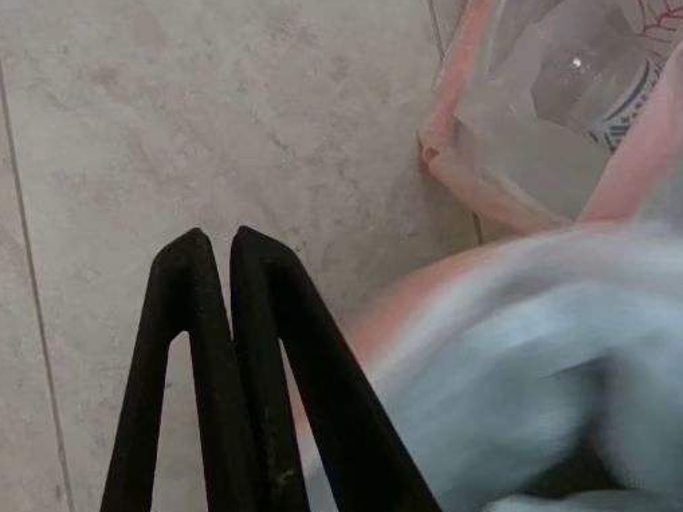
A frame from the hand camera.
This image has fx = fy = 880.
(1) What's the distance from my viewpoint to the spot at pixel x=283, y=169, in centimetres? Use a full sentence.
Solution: Along the camera's viewing axis, the spot at pixel x=283, y=169 is 61.7 centimetres out.
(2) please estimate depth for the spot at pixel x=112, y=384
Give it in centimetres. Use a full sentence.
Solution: The distance from the camera to the spot at pixel x=112, y=384 comes out to 58.4 centimetres.
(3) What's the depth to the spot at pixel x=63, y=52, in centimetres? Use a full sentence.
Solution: Along the camera's viewing axis, the spot at pixel x=63, y=52 is 60.5 centimetres out.
